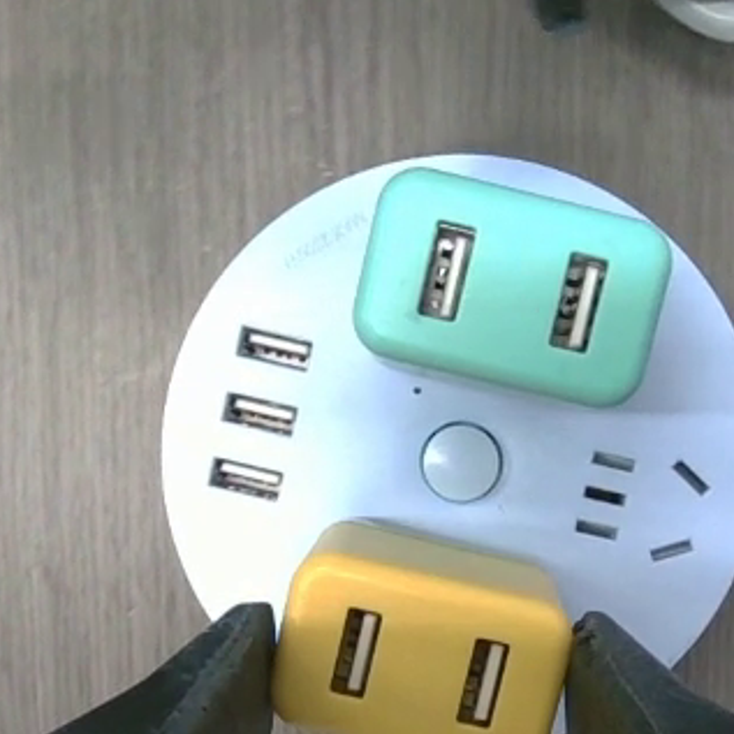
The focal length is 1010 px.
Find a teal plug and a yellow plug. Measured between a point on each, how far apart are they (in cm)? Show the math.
Teal plug: pixel (510, 283), depth ≈ 13.2 cm
Yellow plug: pixel (422, 649), depth ≈ 13.7 cm
Difference across the image ≈ 5.0 cm
Depth difference = 13.7 - 13.2 = 0.5 cm
Distance = √(difference across the image² + depth difference²) = √(5.0² + 0.5²) = 5.0 cm
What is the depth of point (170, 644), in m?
0.212
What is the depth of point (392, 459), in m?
0.174
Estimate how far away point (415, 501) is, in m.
0.175
